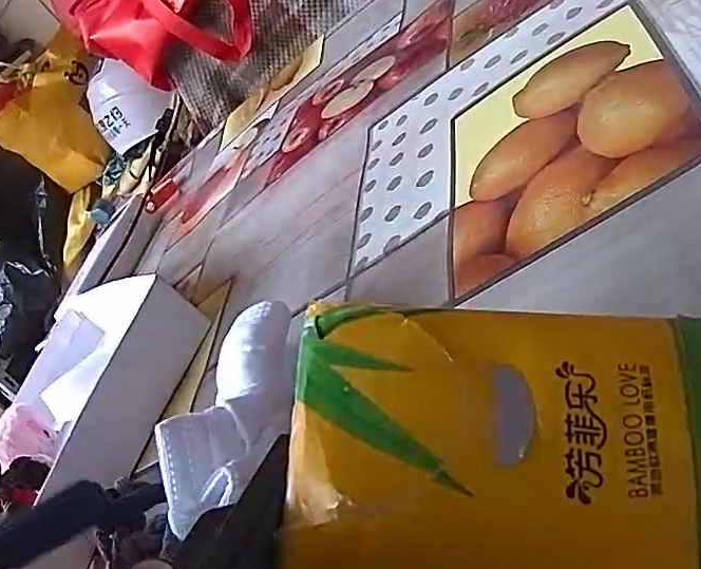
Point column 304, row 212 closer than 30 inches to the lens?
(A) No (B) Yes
B
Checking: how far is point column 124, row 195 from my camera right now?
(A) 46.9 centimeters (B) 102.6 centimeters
B
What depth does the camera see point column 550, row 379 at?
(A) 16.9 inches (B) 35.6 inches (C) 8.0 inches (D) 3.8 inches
D
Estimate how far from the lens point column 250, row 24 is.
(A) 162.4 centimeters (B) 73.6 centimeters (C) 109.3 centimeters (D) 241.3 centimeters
B
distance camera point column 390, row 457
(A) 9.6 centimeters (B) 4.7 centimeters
A
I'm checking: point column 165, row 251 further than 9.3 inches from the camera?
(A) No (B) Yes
B
